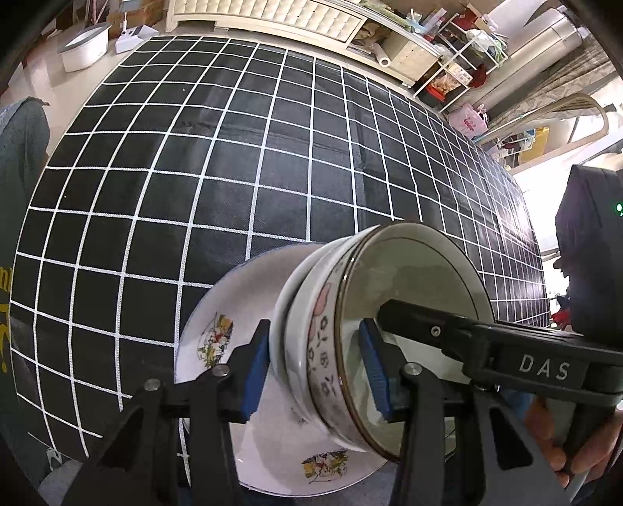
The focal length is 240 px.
Input: Say the depth of the surface at [275, 73]. Report lengths in cm. Tell me briefly.
Output: Close to 25.1 cm.
Input: Need to know if the surface at [310, 235] is further from the camera than the surface at [468, 277]. Yes or no?
Output: Yes.
Input: Check: the surface at [331, 198] nearer than 56 cm to camera? Yes or no?
Output: Yes.
Input: camera to the surface at [283, 372] longer than camera to the surface at [264, 85]? Yes or no?
Output: No.
Input: The surface at [307, 57] is less than 15 cm from camera, true? Yes or no?
Output: No.
Input: Next, the distance between the surface at [307, 57] and the surface at [331, 198]. Report lengths in cm. Tell me briefly.
Output: Estimated: 29.0 cm.
Input: Estimate, in the real 3D scene, the distance from the surface at [264, 85] to the surface at [283, 372]. Report lengths in cm. Tell me briefly.
Output: About 31.0 cm apart.
